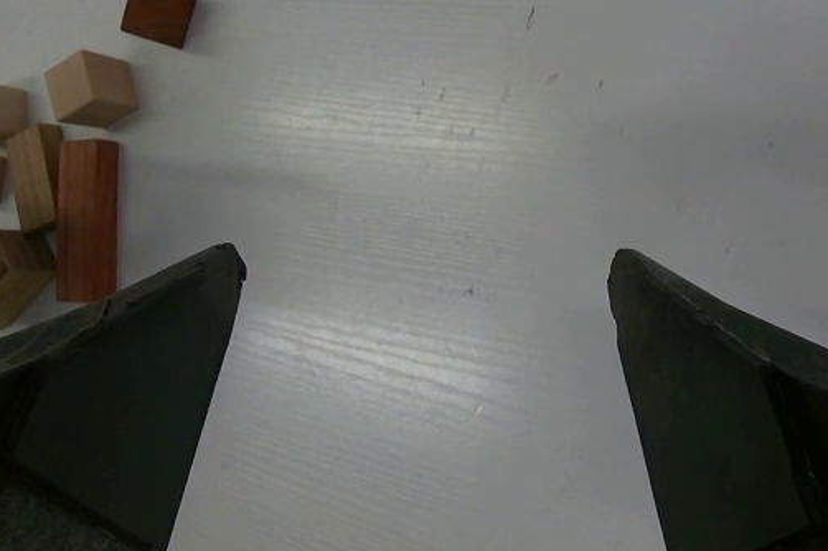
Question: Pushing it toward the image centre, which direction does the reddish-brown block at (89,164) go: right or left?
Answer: right

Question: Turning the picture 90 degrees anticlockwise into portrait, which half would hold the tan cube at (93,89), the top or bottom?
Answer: bottom

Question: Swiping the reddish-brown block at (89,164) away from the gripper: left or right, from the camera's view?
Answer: left

